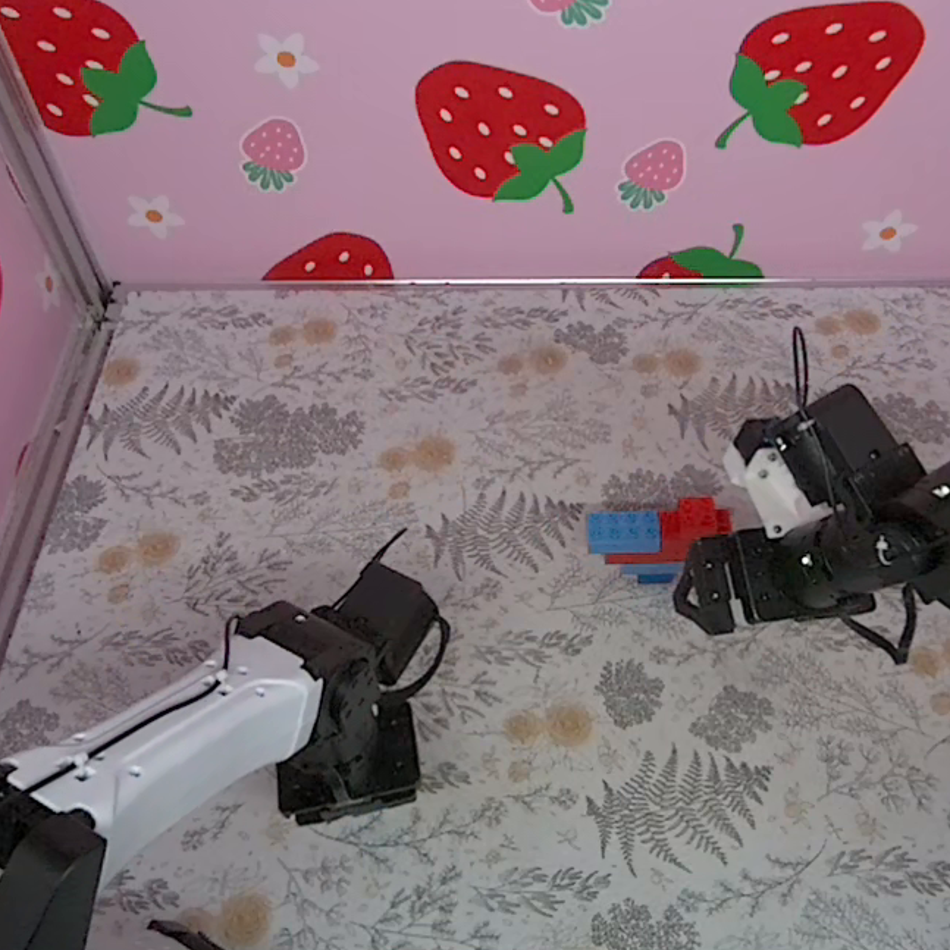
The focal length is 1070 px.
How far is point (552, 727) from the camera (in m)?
0.910
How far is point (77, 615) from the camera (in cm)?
97.4
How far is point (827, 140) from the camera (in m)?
1.124
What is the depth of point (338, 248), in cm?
123.0
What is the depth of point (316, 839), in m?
0.850
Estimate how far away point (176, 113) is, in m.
1.093
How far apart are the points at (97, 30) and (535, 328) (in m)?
0.529
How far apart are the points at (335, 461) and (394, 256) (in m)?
0.279
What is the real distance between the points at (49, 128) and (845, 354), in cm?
87.2
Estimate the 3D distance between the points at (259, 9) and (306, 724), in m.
0.693
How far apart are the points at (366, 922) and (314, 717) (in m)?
0.295
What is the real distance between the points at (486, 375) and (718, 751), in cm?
45.9
